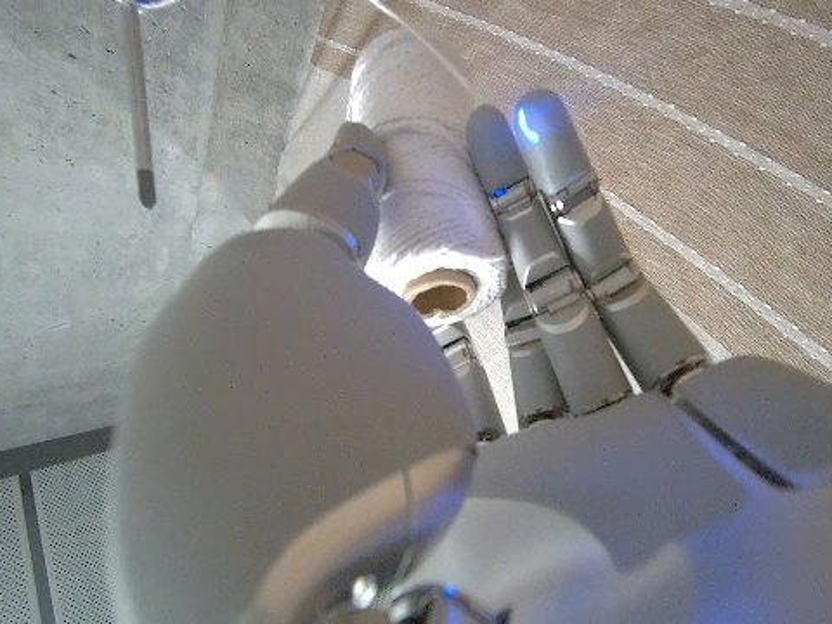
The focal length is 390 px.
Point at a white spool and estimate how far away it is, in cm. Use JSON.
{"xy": [437, 262], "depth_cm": 11.0}
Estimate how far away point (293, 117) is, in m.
0.973
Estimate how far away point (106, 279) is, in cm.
93.9
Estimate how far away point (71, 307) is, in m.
0.923
